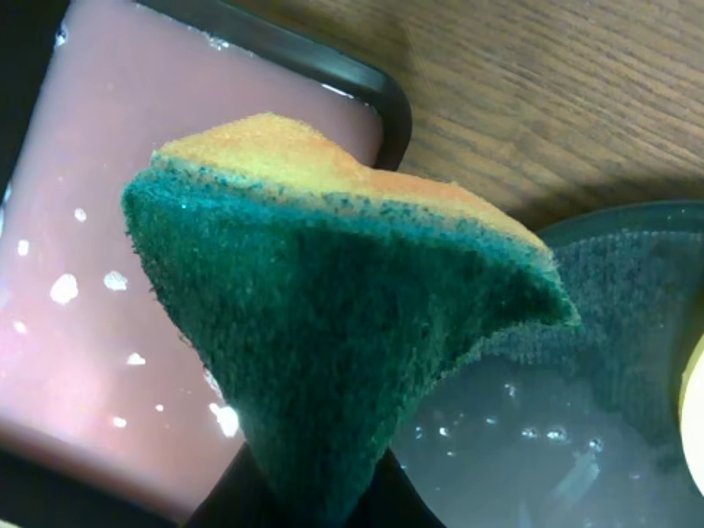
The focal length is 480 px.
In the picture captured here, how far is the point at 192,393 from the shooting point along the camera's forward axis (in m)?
0.257

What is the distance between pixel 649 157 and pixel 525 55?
0.083 meters

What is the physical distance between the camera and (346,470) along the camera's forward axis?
62 millimetres

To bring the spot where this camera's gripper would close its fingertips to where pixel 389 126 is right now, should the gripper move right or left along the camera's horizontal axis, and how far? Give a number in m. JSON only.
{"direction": "right", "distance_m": 0.026}

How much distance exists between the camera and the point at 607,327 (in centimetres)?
26.3

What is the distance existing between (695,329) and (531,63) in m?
0.165

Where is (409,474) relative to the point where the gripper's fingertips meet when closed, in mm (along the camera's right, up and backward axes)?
(40, -83, -172)

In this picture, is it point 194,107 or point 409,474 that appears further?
point 409,474

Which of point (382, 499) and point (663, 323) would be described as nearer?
point (382, 499)

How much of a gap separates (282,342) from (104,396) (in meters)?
0.245

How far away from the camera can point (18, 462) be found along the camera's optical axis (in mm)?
253

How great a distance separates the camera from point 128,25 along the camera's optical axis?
227mm

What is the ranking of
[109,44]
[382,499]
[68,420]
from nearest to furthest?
[382,499]
[109,44]
[68,420]

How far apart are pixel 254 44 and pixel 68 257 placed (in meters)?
0.147

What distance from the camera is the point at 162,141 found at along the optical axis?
9.33 inches

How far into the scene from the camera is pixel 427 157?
249mm

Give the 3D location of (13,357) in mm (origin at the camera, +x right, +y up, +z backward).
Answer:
(-187, -52, -247)

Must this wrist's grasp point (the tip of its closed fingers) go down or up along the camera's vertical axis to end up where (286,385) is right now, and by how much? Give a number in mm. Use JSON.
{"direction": "up", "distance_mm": 19}

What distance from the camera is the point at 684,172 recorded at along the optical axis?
25.7 centimetres

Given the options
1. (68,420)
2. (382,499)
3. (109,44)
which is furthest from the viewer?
(68,420)

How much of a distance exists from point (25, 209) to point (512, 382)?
0.276 m

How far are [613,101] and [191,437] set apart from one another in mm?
286

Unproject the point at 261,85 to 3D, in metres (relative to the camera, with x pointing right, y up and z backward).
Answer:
(-0.046, 0.089, -0.235)

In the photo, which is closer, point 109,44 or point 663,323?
point 109,44

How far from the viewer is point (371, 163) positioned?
24.3 centimetres

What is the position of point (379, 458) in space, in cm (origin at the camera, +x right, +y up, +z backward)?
(0.4, -2.7, -6.6)

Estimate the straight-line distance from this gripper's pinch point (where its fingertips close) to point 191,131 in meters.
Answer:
0.190
